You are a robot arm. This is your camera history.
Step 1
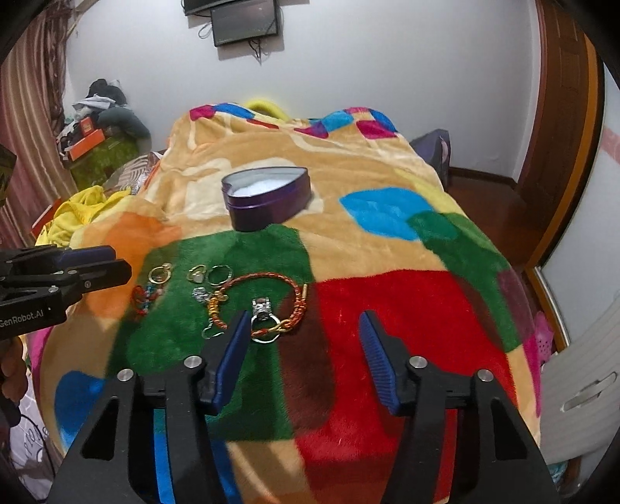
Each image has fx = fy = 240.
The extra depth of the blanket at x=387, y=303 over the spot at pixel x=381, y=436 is 5.2 centimeters.
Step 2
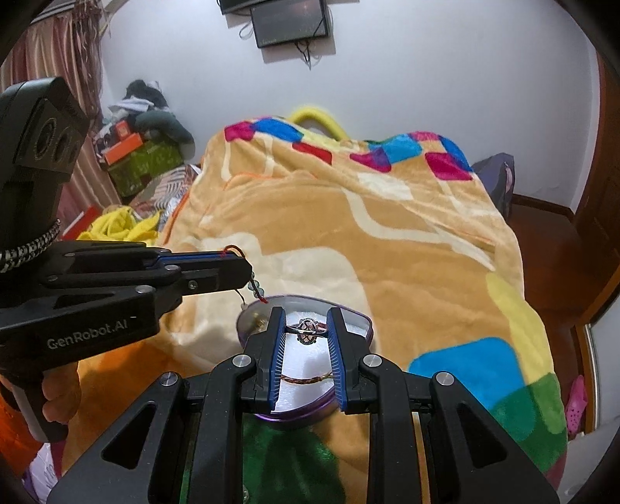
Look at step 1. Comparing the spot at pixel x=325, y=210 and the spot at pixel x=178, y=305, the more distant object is the spot at pixel x=325, y=210.
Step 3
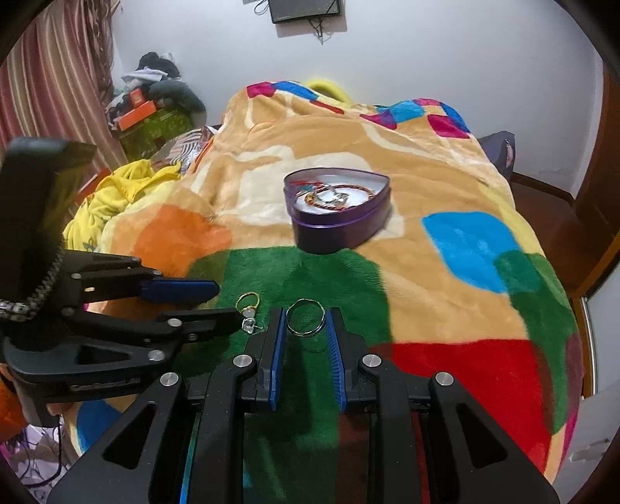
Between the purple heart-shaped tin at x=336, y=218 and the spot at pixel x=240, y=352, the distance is 10.9 centimeters.
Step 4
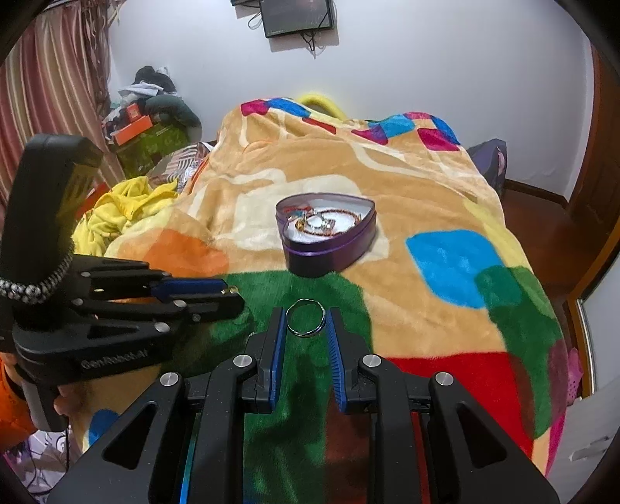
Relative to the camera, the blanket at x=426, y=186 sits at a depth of 28.5 centimeters.
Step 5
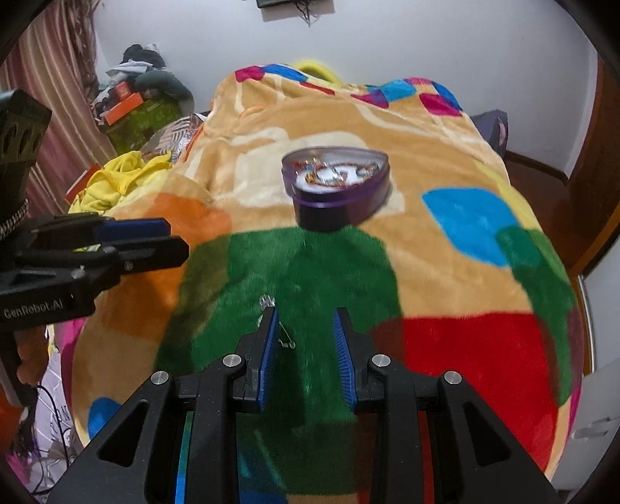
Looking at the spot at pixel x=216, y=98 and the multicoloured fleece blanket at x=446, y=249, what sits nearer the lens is the multicoloured fleece blanket at x=446, y=249.
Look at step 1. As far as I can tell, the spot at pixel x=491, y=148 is 127.3 centimeters from the camera.
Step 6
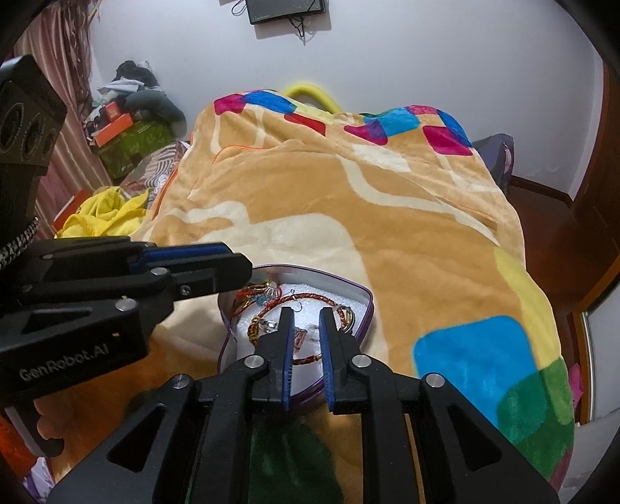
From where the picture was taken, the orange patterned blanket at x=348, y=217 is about 22.2 centimeters away.
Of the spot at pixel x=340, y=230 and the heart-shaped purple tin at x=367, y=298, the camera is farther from the spot at pixel x=340, y=230.
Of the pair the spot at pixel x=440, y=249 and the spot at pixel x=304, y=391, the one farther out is the spot at pixel x=440, y=249.
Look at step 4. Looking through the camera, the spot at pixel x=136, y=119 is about 111.0 centimeters away.
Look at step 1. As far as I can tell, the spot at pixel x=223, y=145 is 38.1 centimeters from the camera.
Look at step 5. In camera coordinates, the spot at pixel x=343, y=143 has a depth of 27.1 centimeters.
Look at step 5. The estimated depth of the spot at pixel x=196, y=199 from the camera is 22.2 centimeters.
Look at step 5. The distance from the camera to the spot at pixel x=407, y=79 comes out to 54.7 centimeters.
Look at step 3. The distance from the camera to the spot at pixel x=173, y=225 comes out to 20.6 centimeters.
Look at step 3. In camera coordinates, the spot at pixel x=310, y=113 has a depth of 53.0 centimeters.
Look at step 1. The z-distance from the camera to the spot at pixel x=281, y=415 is 10.5 centimeters.
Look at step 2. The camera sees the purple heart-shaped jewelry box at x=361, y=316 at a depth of 16.3 centimeters.
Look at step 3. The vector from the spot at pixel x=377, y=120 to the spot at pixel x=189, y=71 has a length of 153.3 centimeters.
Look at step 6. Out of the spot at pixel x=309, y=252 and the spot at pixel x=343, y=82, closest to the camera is the spot at pixel x=309, y=252.
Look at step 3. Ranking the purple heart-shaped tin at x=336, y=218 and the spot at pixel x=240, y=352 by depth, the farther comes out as the purple heart-shaped tin at x=336, y=218.
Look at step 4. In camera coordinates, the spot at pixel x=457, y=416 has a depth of 4.7 centimeters.
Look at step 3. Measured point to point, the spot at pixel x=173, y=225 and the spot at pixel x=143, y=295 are 9.1 centimeters apart.
